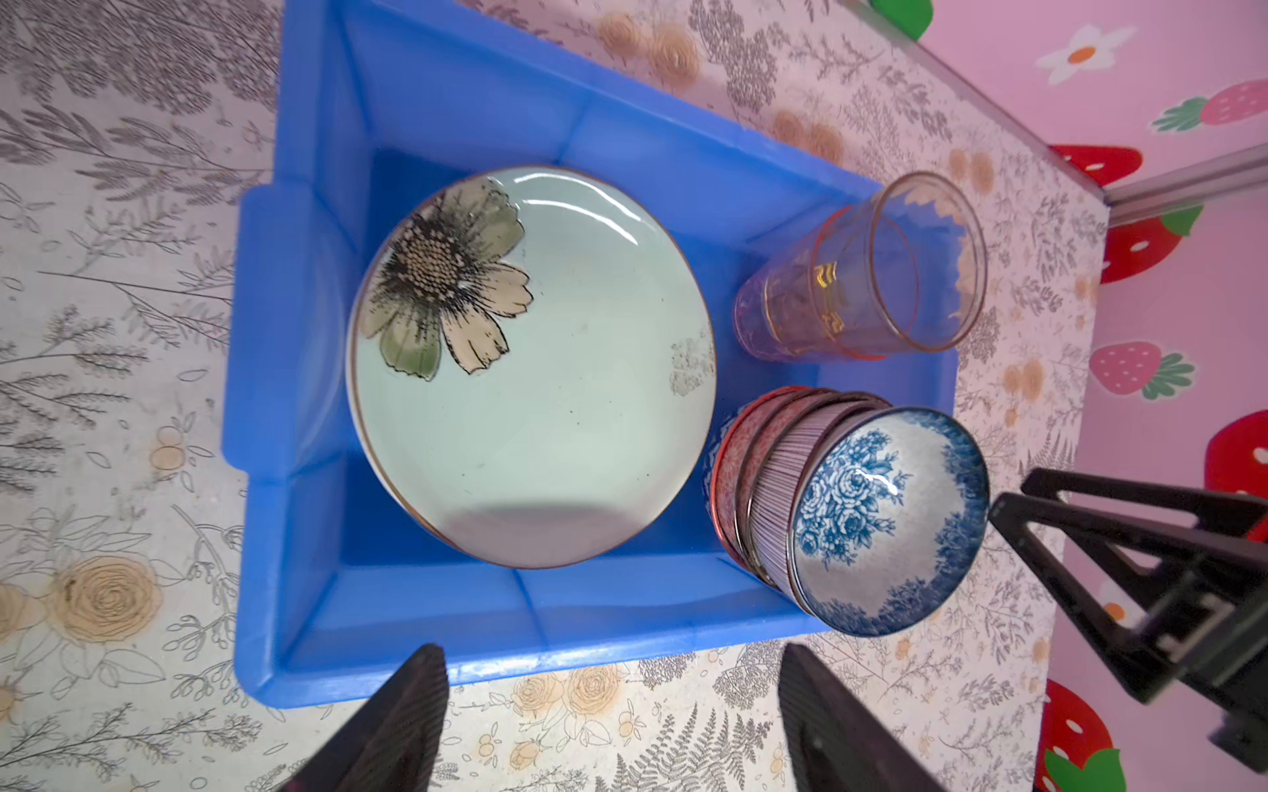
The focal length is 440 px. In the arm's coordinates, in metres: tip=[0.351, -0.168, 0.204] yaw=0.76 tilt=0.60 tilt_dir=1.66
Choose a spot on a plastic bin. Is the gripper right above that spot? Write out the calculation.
Plastic bin: pixel (424, 94)
Where the gripper would land: (496, 514)
Error right in the picture: about -0.034 m
Error up in the picture: about 0.184 m
Picture right, in the arm's axes = (cos(yaw), sin(yaw)) = (cos(0.76), sin(0.76)) = (0.725, 0.689)
Picture up, in the arm's axes = (-sin(yaw), cos(yaw)) = (-0.689, 0.725)
Move = error right * picture right + error up * picture up = -0.034 * (0.725, 0.689) + 0.184 * (-0.689, 0.725) = (-0.151, 0.110) m
Target = tip + move = (0.351, -0.168) + (-0.151, 0.110) = (0.200, -0.058) m
Distance to move = sqrt((-0.151)^2 + 0.110^2) = 0.187 m
Lined up (within 0.02 m)? 0.187 >= 0.02, so no
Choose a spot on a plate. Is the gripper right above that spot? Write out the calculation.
Plate: pixel (535, 361)
Where the gripper would land: (496, 514)
Error right in the picture: about 0.022 m
Error up in the picture: about 0.078 m
Picture right, in the arm's axes = (cos(yaw), sin(yaw)) = (cos(0.76), sin(0.76)) = (0.725, 0.689)
Picture up, in the arm's axes = (-sin(yaw), cos(yaw)) = (-0.689, 0.725)
Move = error right * picture right + error up * picture up = 0.022 * (0.725, 0.689) + 0.078 * (-0.689, 0.725) = (-0.038, 0.072) m
Target = tip + move = (0.351, -0.168) + (-0.038, 0.072) = (0.313, -0.096) m
Distance to move = sqrt((-0.038)^2 + 0.072^2) = 0.081 m
Lined up (within 0.02 m)? 0.081 >= 0.02, so no
